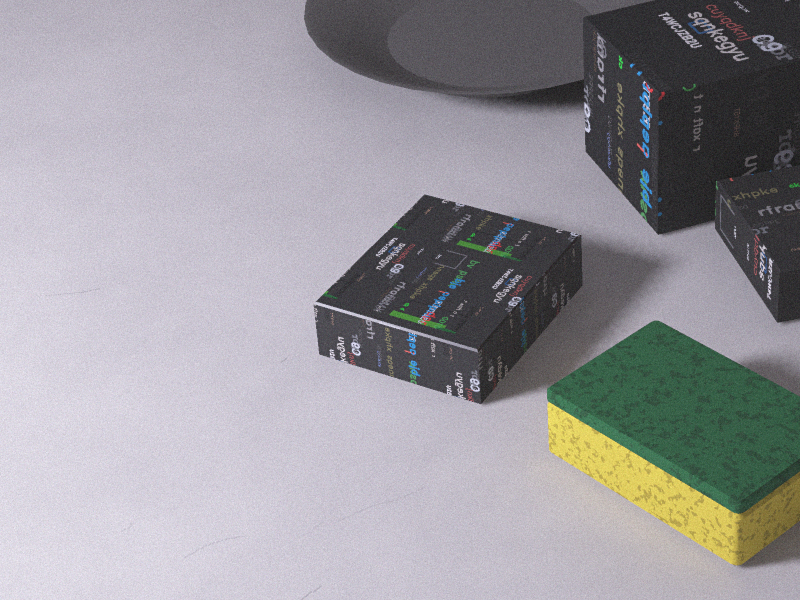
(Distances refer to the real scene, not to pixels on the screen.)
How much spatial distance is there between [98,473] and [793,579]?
26.9 cm

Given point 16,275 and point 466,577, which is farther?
point 16,275

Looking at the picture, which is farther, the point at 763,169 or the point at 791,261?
the point at 763,169

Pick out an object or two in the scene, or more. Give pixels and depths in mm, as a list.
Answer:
- box (450,297): 834 mm

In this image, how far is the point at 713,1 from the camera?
929 millimetres

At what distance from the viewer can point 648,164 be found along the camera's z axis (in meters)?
0.896

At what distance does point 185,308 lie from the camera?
88.8cm

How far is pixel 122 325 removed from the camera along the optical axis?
88.1 cm

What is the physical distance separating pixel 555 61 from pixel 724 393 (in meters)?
0.312

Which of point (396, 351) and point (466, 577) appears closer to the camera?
point (466, 577)

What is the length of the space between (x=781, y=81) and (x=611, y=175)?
9.6 cm

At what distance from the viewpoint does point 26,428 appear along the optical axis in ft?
2.715

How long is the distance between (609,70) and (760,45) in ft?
0.220

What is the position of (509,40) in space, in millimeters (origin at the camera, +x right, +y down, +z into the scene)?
(56, -133, 1054)

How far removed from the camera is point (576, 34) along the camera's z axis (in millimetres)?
1054

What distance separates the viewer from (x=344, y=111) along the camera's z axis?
3.334 feet

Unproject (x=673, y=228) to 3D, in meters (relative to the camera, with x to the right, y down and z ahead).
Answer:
(0.121, -0.032, 0.907)

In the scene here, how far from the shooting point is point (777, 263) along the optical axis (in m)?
0.838
